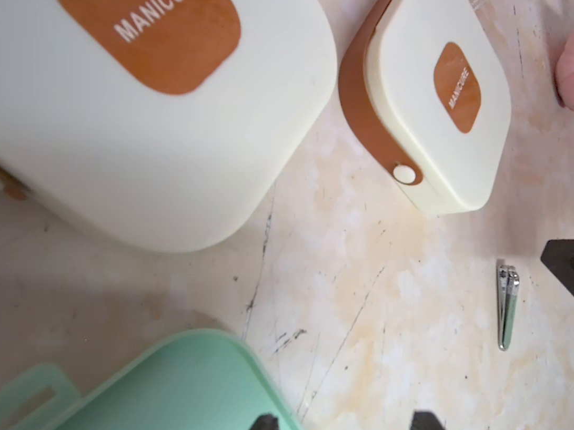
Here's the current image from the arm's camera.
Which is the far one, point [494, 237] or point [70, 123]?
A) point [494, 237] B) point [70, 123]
A)
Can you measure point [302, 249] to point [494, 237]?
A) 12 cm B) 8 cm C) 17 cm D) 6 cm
C)
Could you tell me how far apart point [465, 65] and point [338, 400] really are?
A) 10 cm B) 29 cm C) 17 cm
C)
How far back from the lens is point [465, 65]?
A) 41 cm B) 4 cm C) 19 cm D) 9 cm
C)
